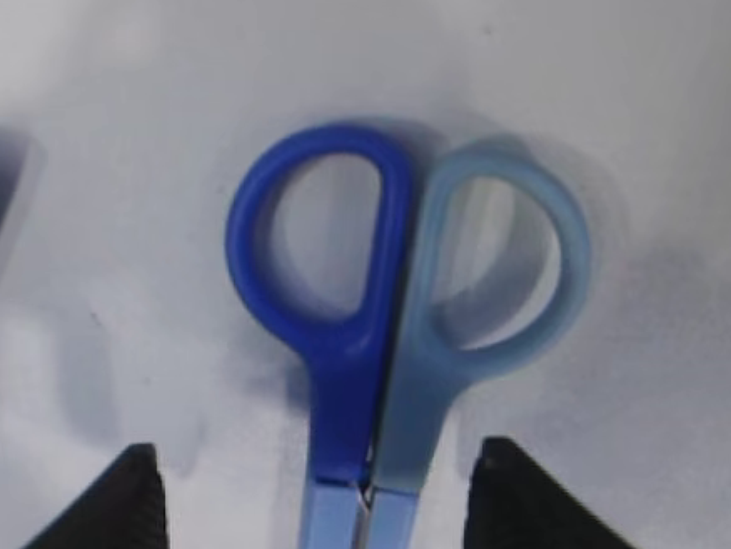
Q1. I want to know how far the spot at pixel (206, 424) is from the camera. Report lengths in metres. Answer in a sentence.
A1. The distance between the lens and the spot at pixel (206, 424) is 0.131 m.

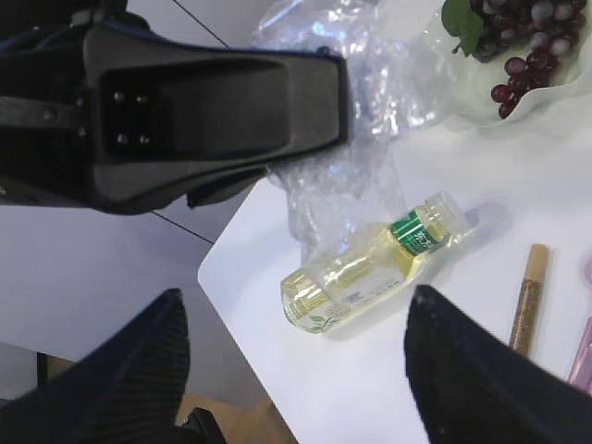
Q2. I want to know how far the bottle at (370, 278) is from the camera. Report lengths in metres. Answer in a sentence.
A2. The distance between the lens and the bottle at (370, 278) is 0.448 m.

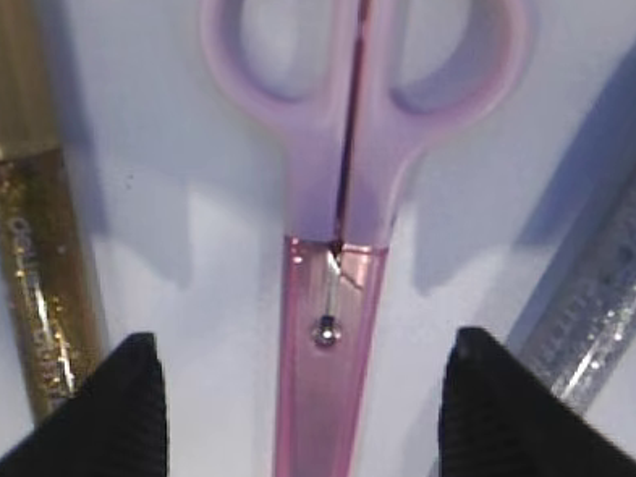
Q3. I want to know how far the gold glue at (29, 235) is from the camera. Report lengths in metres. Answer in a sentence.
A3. The distance between the lens and the gold glue at (29, 235) is 0.136 m.

